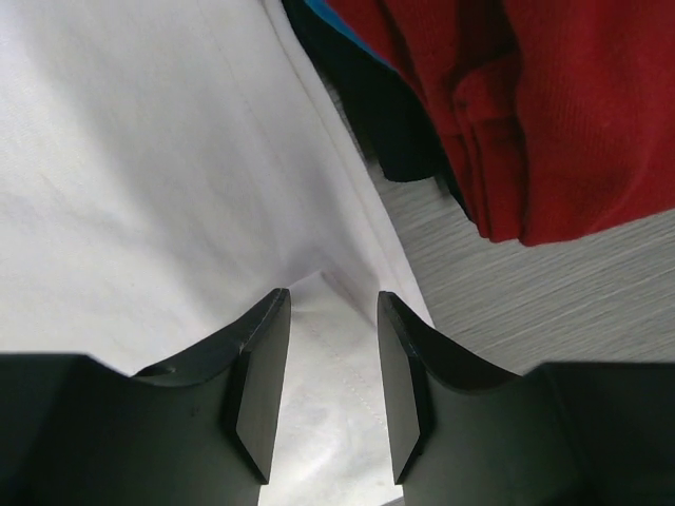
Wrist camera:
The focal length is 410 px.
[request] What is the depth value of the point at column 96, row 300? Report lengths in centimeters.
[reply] 15.7 centimeters
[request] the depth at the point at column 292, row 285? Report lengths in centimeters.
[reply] 16.0 centimeters
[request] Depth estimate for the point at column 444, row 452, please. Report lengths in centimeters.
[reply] 6.3 centimeters
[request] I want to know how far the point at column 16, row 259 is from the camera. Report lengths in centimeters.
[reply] 14.9 centimeters
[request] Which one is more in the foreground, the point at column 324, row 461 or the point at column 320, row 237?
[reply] the point at column 320, row 237
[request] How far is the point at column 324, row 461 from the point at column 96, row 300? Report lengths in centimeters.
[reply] 12.2 centimeters
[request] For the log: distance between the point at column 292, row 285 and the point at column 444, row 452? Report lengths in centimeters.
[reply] 10.4 centimeters
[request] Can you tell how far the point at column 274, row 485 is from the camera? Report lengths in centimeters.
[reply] 19.4 centimeters
